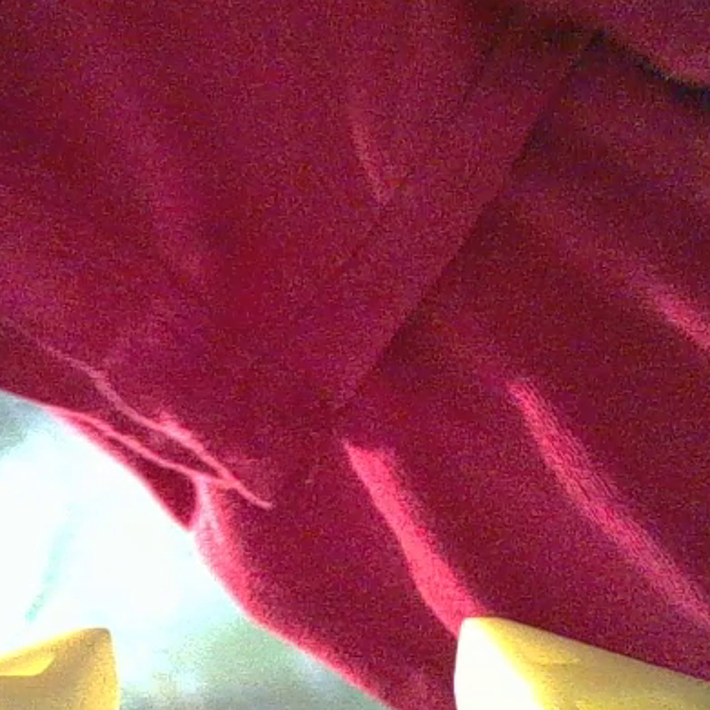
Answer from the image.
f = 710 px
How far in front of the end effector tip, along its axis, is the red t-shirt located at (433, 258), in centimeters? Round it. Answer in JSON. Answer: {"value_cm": 4}
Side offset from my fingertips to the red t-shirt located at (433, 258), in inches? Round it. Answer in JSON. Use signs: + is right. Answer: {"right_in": 1}
